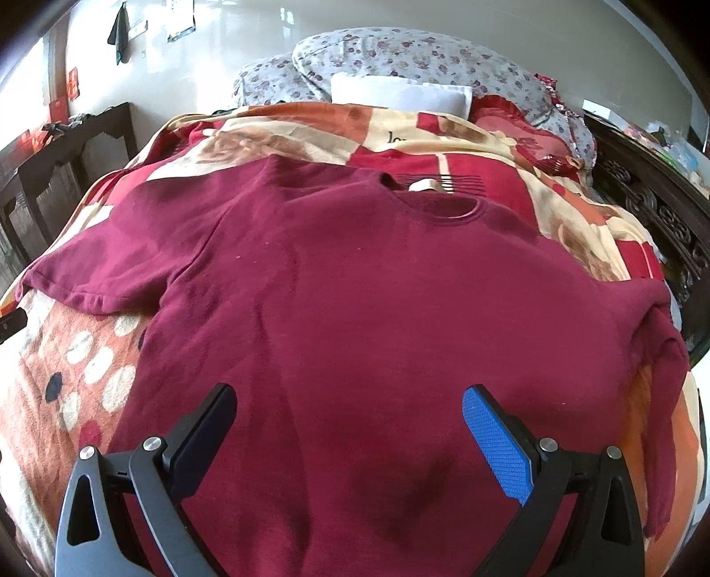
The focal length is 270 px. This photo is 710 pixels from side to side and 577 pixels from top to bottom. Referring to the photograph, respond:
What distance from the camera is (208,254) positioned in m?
0.183

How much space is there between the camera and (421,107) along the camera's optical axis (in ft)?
1.851

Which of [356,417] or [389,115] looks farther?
[389,115]

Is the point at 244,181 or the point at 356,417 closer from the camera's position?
the point at 356,417

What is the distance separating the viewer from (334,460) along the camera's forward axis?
0.388ft

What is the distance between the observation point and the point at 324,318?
0.163m

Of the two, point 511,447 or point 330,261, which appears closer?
point 511,447

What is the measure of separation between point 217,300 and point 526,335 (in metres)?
0.203

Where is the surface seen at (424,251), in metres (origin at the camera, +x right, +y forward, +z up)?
(0.050, 0.179, 0.037)

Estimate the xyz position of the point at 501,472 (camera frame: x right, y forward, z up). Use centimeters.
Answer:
(5.1, 6.9, -5.6)

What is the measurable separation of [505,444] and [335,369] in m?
0.097

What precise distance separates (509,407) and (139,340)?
10.21 inches

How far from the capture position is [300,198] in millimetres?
199

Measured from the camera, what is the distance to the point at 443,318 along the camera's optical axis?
0.157 metres

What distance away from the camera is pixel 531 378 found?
13.2 centimetres

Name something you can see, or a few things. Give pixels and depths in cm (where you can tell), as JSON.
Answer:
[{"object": "maroon T-shirt", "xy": [355, 289], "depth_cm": 17.1}, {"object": "pillows", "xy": [400, 58]}, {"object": "patterned blanket", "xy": [80, 355]}]

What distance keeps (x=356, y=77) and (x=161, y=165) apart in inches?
25.52

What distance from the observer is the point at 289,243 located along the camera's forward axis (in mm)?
183
